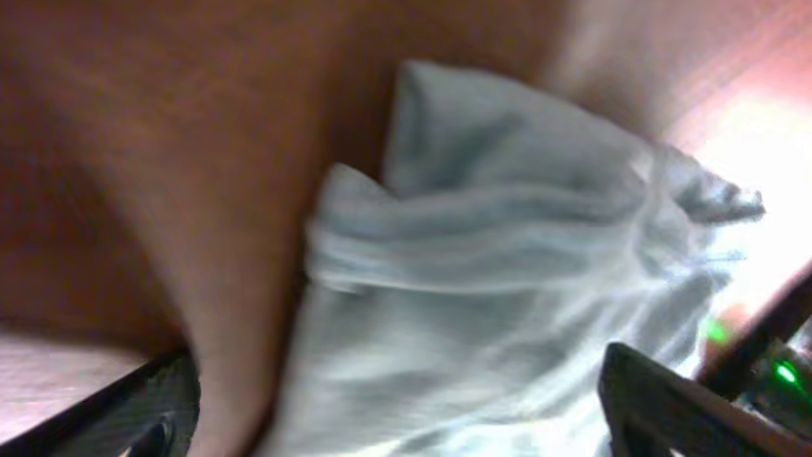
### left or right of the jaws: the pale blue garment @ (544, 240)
Hmm, right.

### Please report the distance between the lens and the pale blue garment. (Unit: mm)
Maybe 120 mm.

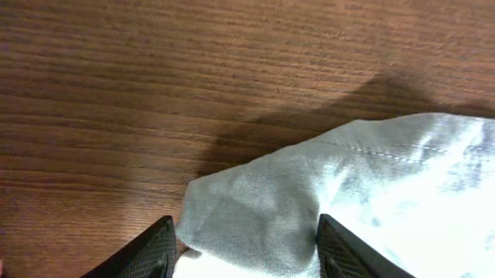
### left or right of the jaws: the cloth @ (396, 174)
Hmm, right.

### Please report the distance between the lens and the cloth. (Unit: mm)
Maybe 104 mm.

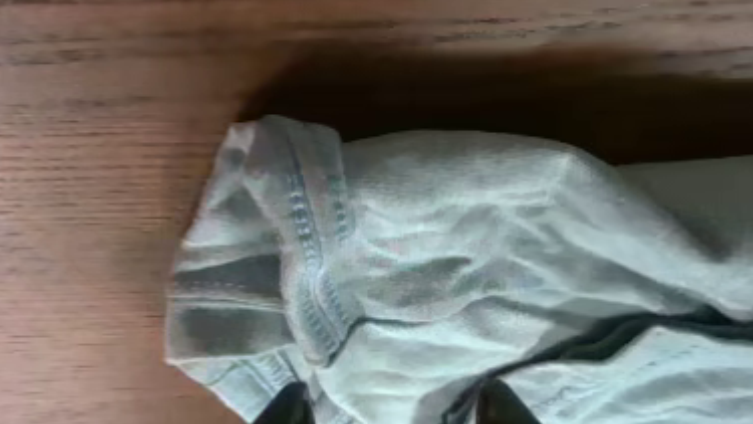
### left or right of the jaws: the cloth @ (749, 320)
Hmm, right.

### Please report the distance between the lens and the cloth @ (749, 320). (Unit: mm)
Maybe 152 mm.

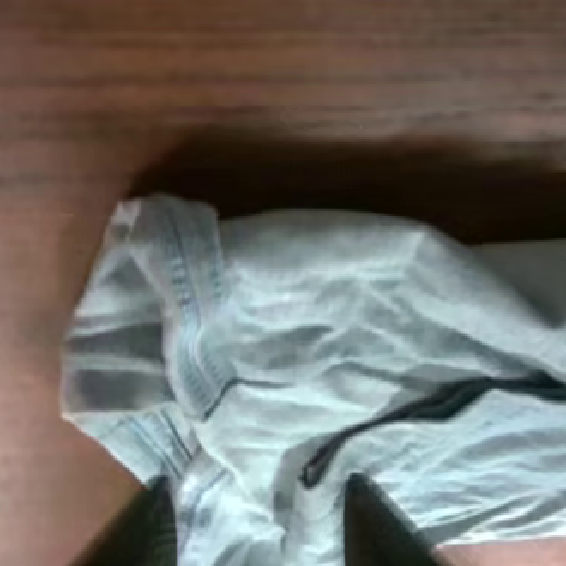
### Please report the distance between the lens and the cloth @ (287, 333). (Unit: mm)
Maybe 136 mm.

